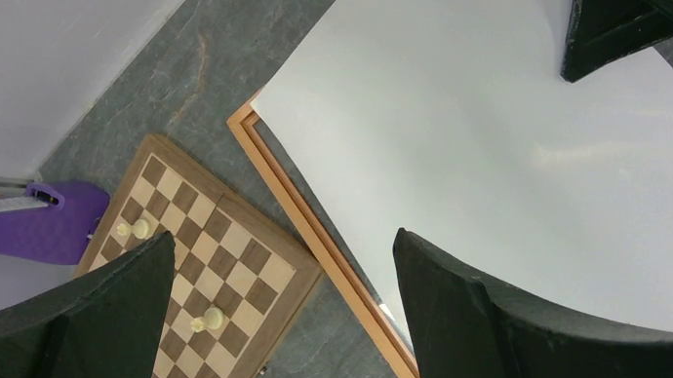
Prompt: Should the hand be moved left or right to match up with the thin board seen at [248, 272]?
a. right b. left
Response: b

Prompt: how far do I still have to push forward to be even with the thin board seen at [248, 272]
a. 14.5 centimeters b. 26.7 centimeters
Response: a

